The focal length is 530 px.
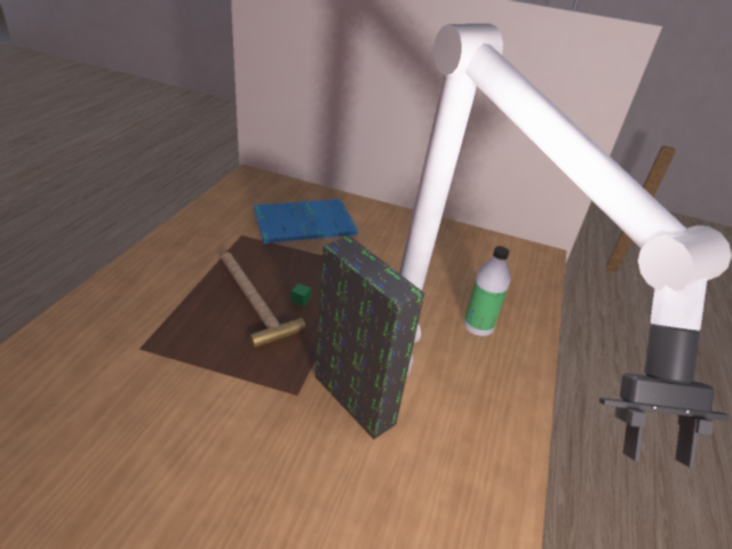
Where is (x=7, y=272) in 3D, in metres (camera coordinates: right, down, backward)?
(-1.651, -0.008, -2.430)

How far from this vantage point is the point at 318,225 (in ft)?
4.539

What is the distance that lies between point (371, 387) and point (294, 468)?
177 millimetres

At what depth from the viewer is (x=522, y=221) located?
1435mm

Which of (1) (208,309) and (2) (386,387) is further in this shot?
(1) (208,309)

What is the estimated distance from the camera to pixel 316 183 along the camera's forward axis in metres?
1.594

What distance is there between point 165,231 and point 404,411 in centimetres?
76.5

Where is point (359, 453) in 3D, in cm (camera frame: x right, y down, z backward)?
(-1.0, 29.5, -87.0)

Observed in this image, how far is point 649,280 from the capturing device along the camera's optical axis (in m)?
0.544

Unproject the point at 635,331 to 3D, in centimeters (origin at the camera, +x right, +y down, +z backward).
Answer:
(130.1, 27.3, -254.9)

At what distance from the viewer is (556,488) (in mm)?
1827

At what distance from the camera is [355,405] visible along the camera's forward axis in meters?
0.903

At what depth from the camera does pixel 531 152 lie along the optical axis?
52.16 inches

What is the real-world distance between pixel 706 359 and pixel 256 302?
7.427 feet

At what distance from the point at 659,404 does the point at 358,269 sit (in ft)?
1.351

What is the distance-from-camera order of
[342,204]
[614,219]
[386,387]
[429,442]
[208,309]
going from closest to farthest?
[614,219], [386,387], [429,442], [208,309], [342,204]

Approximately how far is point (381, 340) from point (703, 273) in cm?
41.2

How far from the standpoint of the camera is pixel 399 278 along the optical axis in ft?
2.495

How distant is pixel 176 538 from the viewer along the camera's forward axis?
734mm

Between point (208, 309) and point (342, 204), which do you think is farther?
point (342, 204)

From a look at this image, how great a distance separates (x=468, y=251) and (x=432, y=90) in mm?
416

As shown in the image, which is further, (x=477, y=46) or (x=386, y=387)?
(x=386, y=387)

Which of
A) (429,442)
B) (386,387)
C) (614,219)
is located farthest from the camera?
(429,442)
